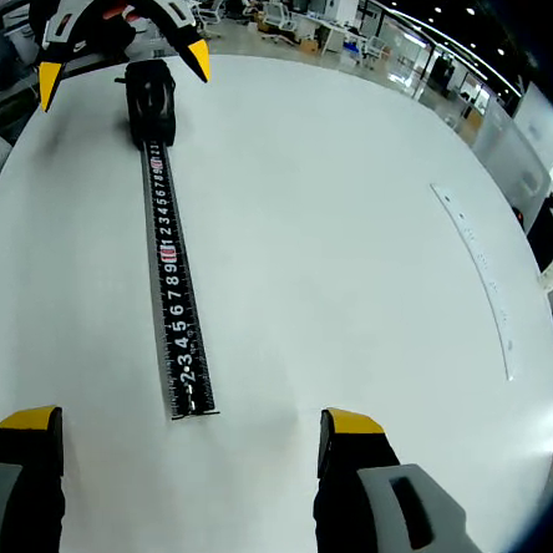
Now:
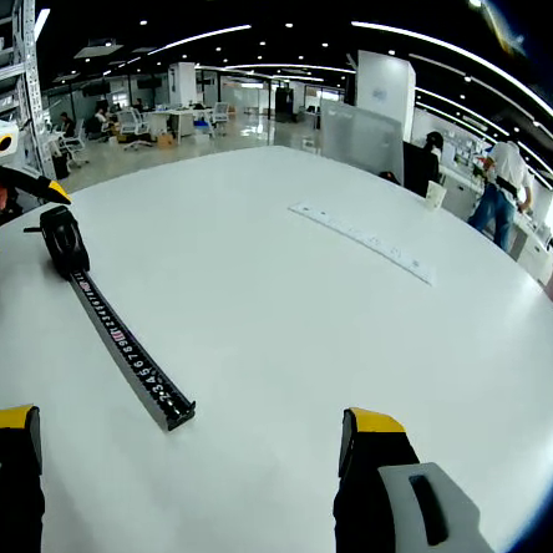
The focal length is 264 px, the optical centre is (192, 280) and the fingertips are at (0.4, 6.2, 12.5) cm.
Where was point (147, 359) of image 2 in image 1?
[191, 308]
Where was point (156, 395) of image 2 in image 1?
[178, 370]
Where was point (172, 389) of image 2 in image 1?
[201, 370]
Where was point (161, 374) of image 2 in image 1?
[198, 340]
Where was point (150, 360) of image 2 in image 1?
[193, 311]
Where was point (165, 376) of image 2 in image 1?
[200, 347]
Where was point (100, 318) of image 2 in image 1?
[156, 217]
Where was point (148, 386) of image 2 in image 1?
[174, 352]
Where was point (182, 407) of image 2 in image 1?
[201, 404]
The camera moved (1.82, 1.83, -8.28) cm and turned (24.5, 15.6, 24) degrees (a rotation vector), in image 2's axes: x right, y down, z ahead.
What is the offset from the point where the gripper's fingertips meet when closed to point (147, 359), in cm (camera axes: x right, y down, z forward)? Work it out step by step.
Match in image 1: (191, 308)
Lens distortion: small
Corrected for the turn = (191, 308) rotated by (-24.5, -15.6, -24) degrees = (153, 450)
Parallax in y = 450 − 359 = 91 px
Pixels from centre = 450 − 280 = 170 px
Depth = (focal length × move down − pixels from centre × move ahead) ÷ parallax = (264 × 1.83 − 170 × (-8.28)) ÷ 91 = (483.12 − (-1407.6)) ÷ 91 = 1890.72 ÷ 91 = 20.8 cm
Right of the camera ≈ -3.7 cm
Down from the camera ≈ 6.5 cm
From the fingertips = (right, down, depth) − fingertips = (-3.7, 6.5, 20.8) − (0.4, 6.2, 12.5) = (-4.1, 0.3, 8.3) cm
Is that point where the fingertips would close? no
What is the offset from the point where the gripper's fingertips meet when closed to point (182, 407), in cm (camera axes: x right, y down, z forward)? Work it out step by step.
Match in image 1: (201, 404)
Lens distortion: small
Corrected for the turn = (201, 404) rotated by (-24.5, -15.6, -24) degrees = (218, 581)
Parallax in y = 581 − 407 = 174 px
Pixels from centre = 581 − 280 = 301 px
Depth = (focal length × move down − pixels from centre × move ahead) ÷ parallax = (264 × 1.83 − 301 × (-8.28)) ÷ 174 = (483.12 − (-2492.28)) ÷ 174 = 2975.4 ÷ 174 = 17.1 cm
Right of the camera ≈ -0.6 cm
Down from the camera ≈ 9.0 cm
From the fingertips = (right, down, depth) − fingertips = (-0.6, 9.0, 17.1) − (0.4, 6.2, 12.5) = (-1.0, 2.8, 4.6) cm
Is that point where the fingertips would close? no
